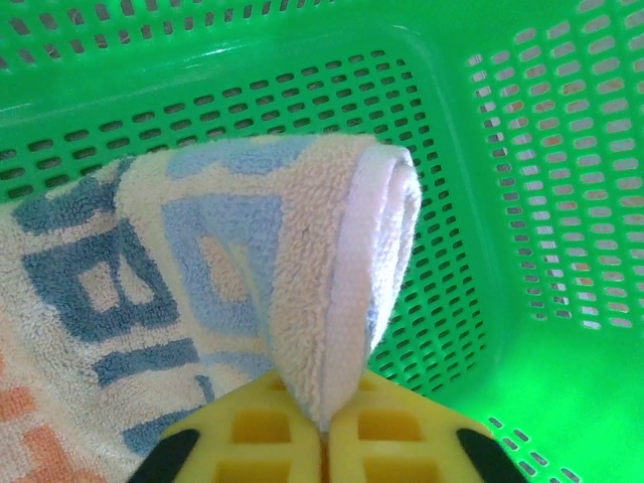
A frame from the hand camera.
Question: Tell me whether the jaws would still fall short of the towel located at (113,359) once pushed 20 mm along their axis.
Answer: yes

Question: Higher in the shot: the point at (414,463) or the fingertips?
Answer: the fingertips

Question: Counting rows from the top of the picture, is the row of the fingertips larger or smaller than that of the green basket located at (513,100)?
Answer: larger

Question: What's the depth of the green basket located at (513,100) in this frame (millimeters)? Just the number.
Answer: 172

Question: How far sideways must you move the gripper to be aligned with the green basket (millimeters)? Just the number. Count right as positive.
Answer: 82

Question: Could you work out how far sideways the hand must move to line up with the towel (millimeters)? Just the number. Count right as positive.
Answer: -73

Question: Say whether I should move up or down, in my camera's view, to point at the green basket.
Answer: up

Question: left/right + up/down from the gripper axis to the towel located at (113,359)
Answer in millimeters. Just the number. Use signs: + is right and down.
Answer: -73, 23

